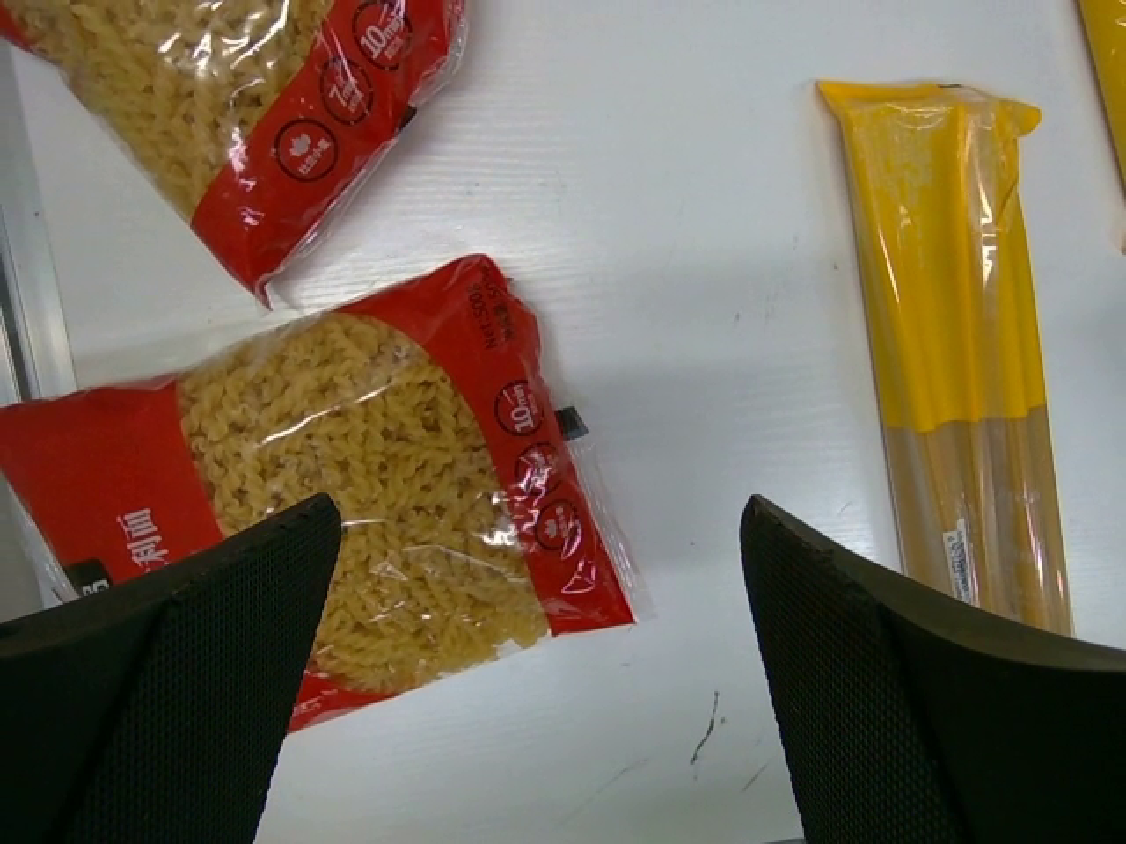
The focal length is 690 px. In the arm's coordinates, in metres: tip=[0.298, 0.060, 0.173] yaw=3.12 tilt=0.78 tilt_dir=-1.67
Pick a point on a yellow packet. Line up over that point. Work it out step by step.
Yellow packet: pixel (928, 148)
Spot straight below the gripper: (523, 435)
Gap right in the picture ≈ 0.165 m
Gap up in the picture ≈ 0.118 m
Picture right, in the arm's axes = (cos(yaw), sin(yaw)) = (cos(3.12), sin(3.12)) = (-1.000, 0.022)
Picture up, in the arm's axes = (-sin(yaw), cos(yaw)) = (-0.022, -1.000)
Move = gap right * picture right + gap up * picture up = 0.165 * (-1.000, 0.022) + 0.118 * (-0.022, -1.000) = (-0.168, -0.114) m
Target = tip + move = (0.298, 0.060) + (-0.168, -0.114) = (0.130, -0.054) m
Length of the move = sqrt((-0.168)^2 + (-0.114)^2) = 0.203 m
Lined up before moving (within 0.02 m)? 0.203 >= 0.02, so no
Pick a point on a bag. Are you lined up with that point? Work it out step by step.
Bag: pixel (400, 403)
Spot straight below the gripper: (523, 435)
Gap right in the picture ≈ -0.046 m
Gap up in the picture ≈ 0.013 m
Picture right, in the arm's axes = (cos(yaw), sin(yaw)) = (cos(3.12), sin(3.12)) = (-1.000, 0.022)
Picture up, in the arm's axes = (-sin(yaw), cos(yaw)) = (-0.022, -1.000)
Move = gap right * picture right + gap up * picture up = -0.046 * (-1.000, 0.022) + 0.013 * (-0.022, -1.000) = (0.046, -0.014) m
Target = tip + move = (0.298, 0.060) + (0.046, -0.014) = (0.344, 0.046) m
Length of the move = sqrt(0.046^2 + (-0.014)^2) = 0.048 m
Lined up (within 0.02 m)? 0.048 >= 0.02, so no
